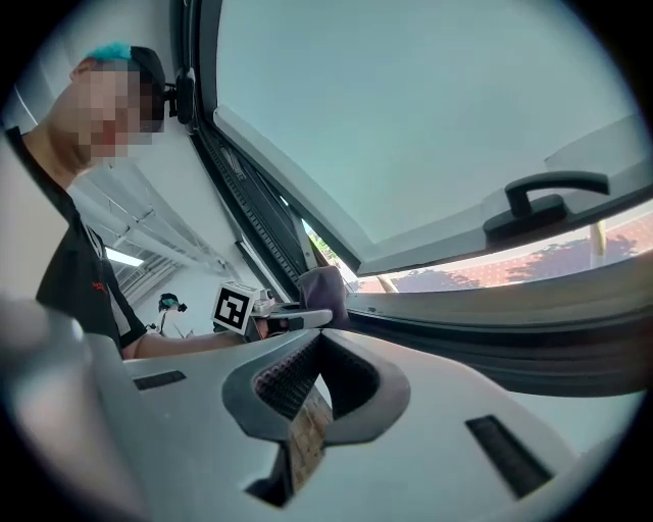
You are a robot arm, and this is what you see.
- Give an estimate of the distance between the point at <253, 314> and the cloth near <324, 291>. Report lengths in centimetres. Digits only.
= 12.7
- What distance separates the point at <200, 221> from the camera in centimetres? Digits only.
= 101.4
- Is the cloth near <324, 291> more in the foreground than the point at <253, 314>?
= No.
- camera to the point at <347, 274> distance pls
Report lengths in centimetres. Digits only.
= 47.5
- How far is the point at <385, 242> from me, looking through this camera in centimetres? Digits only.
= 34.7
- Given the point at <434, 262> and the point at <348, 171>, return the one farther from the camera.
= point at <348, 171>
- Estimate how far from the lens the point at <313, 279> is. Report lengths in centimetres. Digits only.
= 27.9
